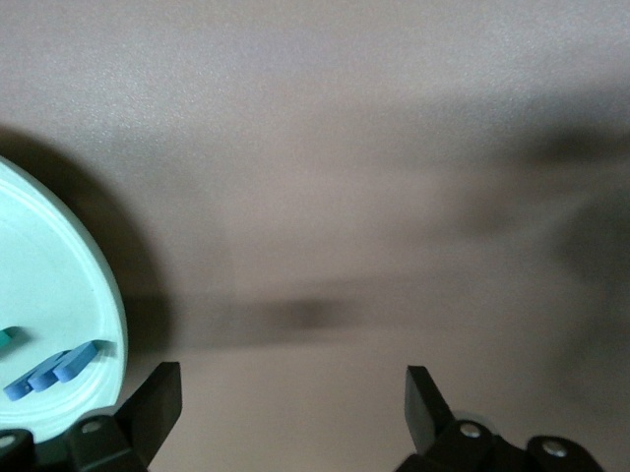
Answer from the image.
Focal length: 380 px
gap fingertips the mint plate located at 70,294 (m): 0.138
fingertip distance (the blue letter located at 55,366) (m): 0.130
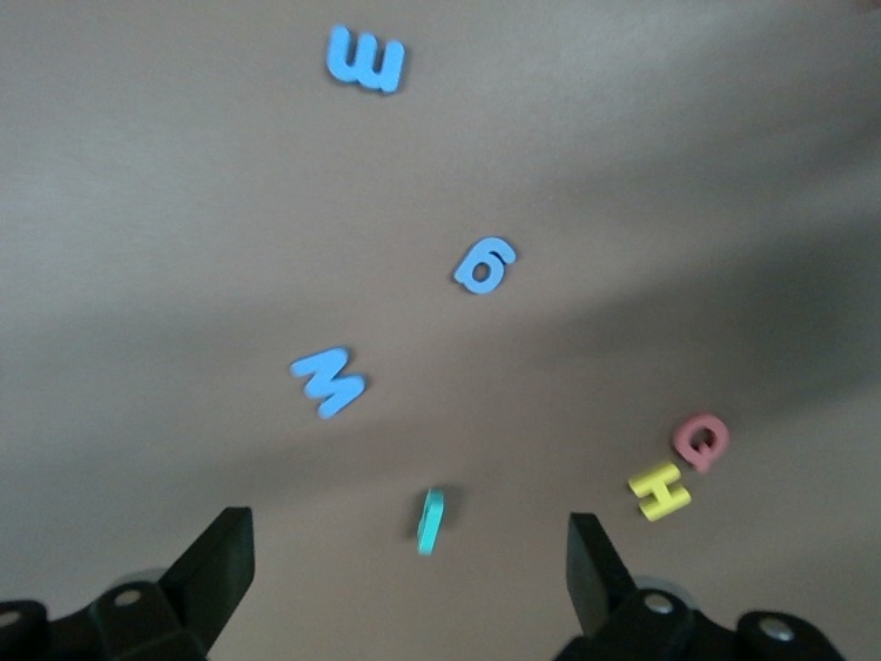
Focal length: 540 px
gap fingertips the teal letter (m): 0.163
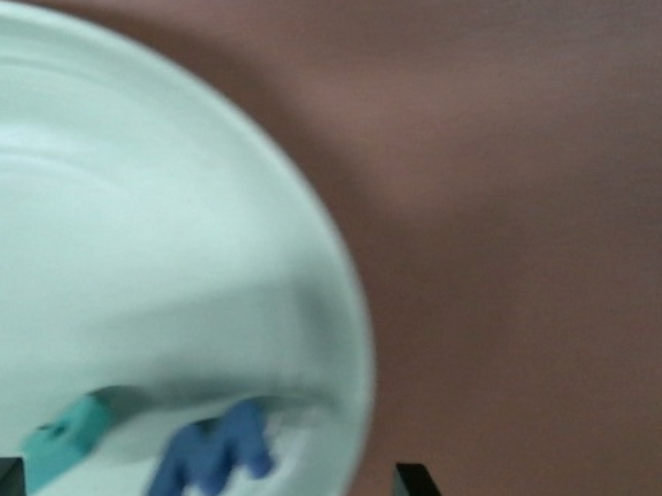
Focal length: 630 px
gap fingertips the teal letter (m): 0.045
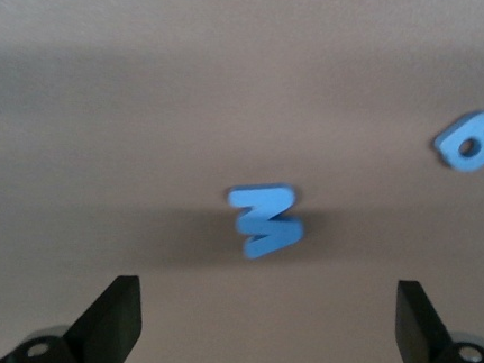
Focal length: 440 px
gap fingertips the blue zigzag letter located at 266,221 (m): 0.061
